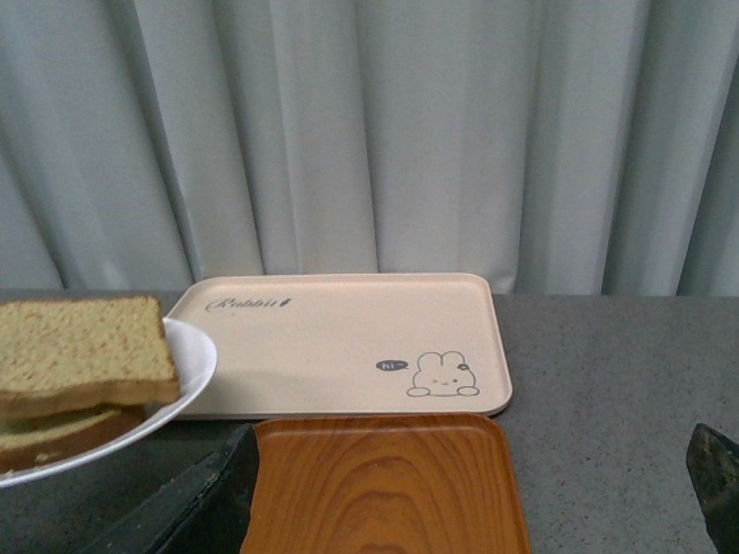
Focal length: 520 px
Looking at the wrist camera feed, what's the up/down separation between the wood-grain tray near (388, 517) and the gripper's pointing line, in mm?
Roughly 237 millimetres down.
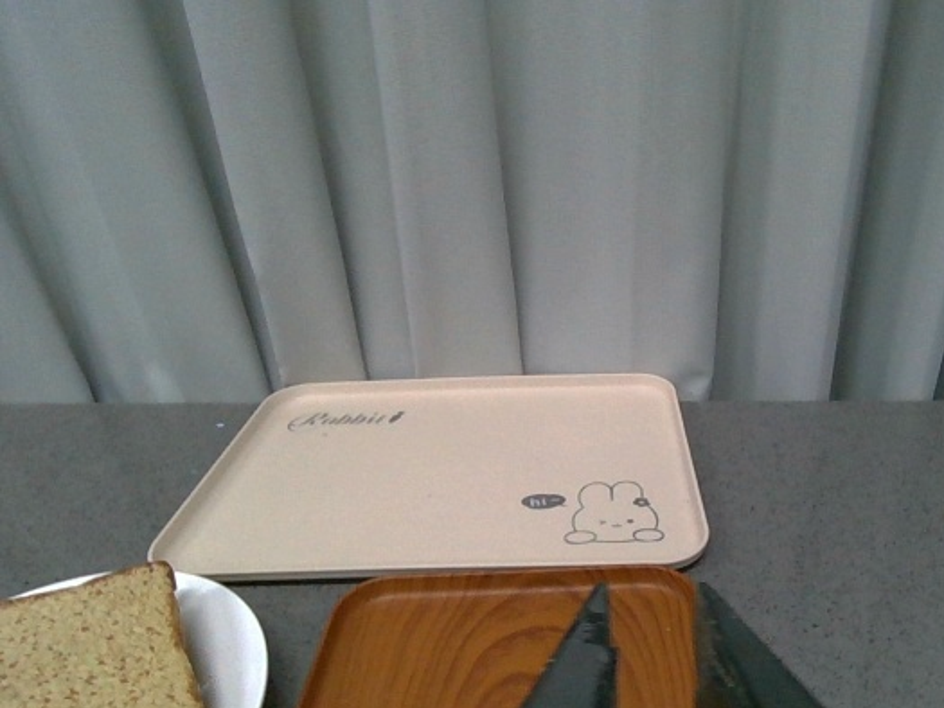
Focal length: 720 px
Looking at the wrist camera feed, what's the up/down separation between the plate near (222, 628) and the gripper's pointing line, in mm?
Roughly 216 millimetres down.
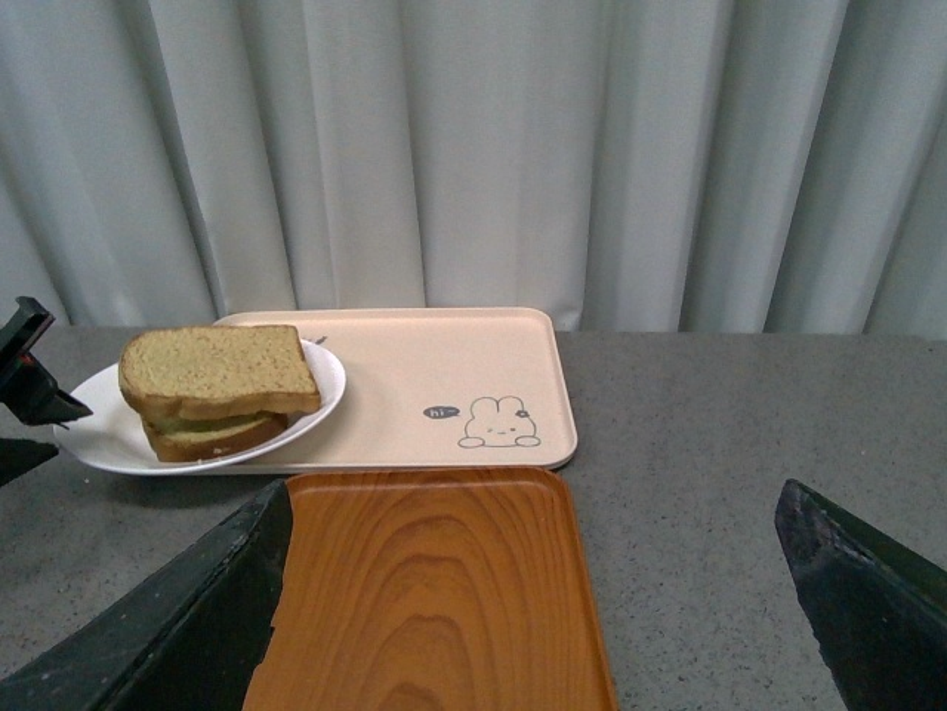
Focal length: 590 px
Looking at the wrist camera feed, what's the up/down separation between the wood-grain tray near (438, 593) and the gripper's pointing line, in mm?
Roughly 237 millimetres down.
